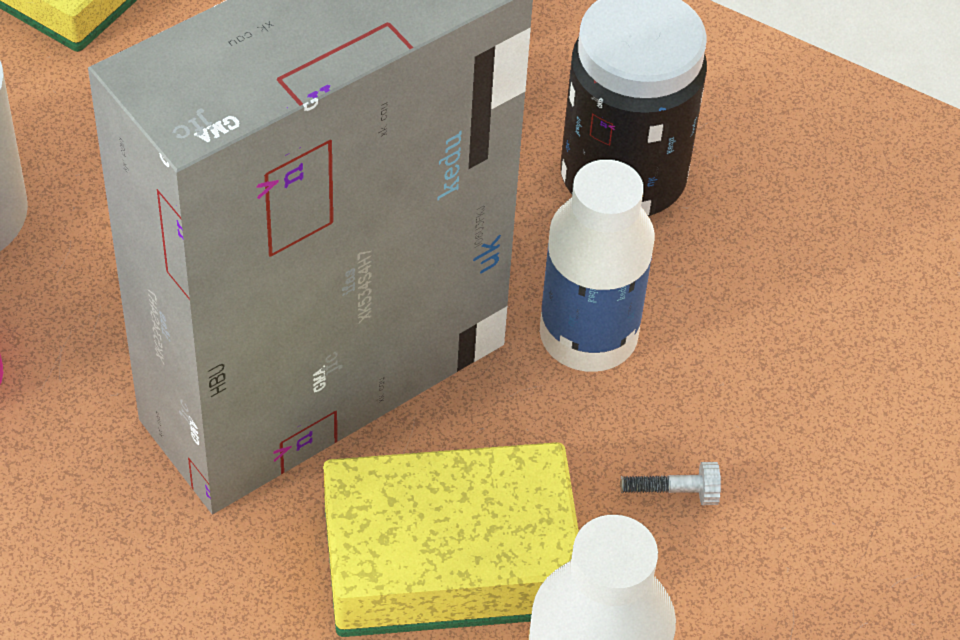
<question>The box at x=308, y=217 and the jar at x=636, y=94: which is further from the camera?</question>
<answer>jar</answer>
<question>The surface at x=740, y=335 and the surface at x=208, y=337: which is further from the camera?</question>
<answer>surface at x=740, y=335</answer>
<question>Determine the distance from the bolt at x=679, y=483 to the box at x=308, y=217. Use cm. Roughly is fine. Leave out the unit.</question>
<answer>23</answer>
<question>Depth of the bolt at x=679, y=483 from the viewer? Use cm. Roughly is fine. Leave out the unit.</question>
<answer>101</answer>
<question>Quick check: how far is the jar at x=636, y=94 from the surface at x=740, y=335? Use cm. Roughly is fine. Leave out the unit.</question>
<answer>13</answer>
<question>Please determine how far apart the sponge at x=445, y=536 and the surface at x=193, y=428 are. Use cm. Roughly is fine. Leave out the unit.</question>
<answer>11</answer>
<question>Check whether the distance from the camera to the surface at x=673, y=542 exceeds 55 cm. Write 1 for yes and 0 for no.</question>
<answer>1</answer>
